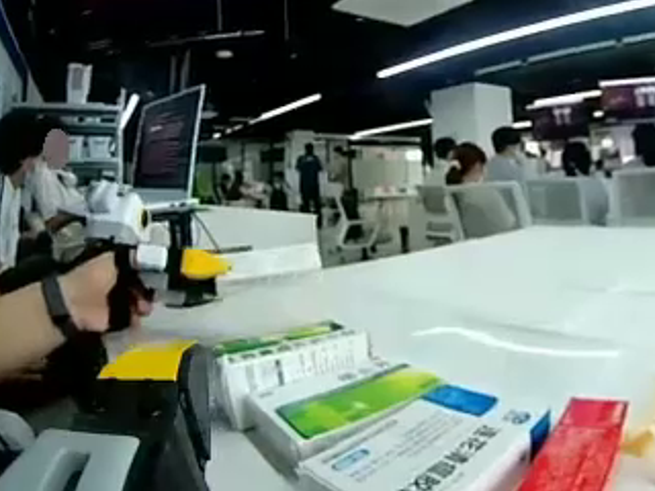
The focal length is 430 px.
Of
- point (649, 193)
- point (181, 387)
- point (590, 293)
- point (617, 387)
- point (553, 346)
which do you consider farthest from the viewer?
point (649, 193)

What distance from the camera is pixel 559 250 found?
2.714 feet

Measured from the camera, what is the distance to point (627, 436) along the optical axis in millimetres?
197

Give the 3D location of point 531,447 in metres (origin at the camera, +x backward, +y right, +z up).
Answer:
(-0.206, 0.102, -0.119)

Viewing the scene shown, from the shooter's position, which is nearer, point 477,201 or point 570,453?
point 570,453

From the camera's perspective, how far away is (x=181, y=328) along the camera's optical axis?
1.766ft

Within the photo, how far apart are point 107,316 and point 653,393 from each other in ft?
1.728

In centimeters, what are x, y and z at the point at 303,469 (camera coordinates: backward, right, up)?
(-20.7, -2.0, -11.7)

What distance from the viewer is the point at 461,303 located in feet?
1.870

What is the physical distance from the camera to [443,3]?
10.597ft

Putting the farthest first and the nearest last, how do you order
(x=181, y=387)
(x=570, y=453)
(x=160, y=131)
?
(x=160, y=131), (x=570, y=453), (x=181, y=387)

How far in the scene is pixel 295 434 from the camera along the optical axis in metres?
0.241

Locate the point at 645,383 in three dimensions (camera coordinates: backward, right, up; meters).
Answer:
(-0.262, 0.234, -0.124)

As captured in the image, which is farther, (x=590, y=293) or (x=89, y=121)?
(x=89, y=121)

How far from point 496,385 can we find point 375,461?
0.166 meters

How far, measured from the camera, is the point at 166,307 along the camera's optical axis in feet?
2.079

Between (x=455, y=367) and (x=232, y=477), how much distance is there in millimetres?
227

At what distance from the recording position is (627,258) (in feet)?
2.150

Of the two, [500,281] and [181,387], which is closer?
[181,387]

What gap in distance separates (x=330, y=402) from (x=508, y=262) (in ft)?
2.025

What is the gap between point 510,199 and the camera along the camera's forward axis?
209.2 centimetres

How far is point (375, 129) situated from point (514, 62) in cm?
192.1

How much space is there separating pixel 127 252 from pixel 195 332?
13.3cm
